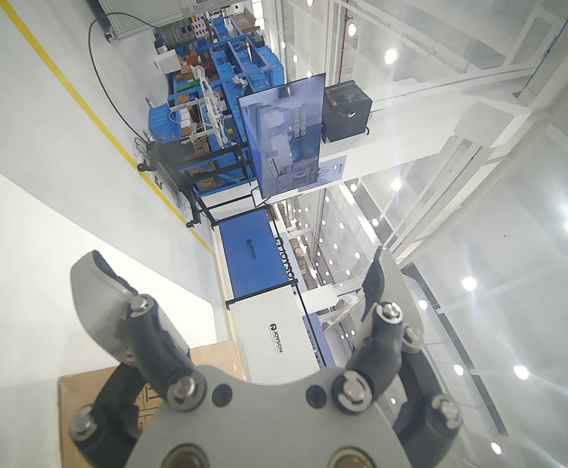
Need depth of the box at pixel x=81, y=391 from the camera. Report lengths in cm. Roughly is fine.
22
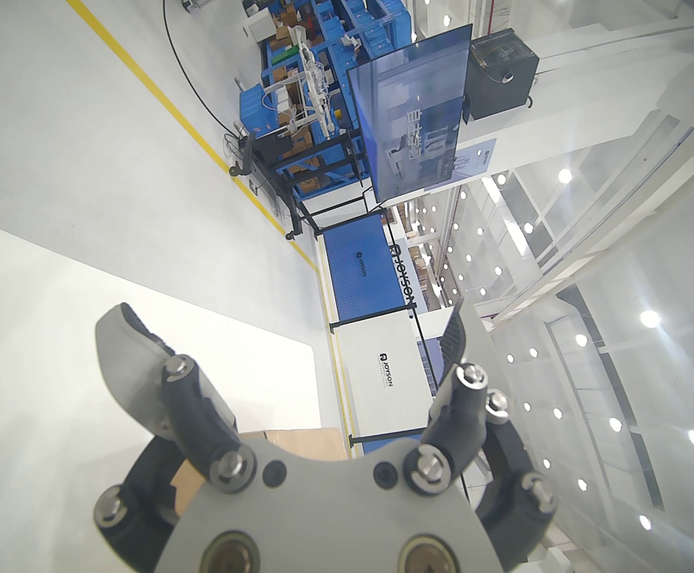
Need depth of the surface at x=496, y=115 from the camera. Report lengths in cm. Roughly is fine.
297
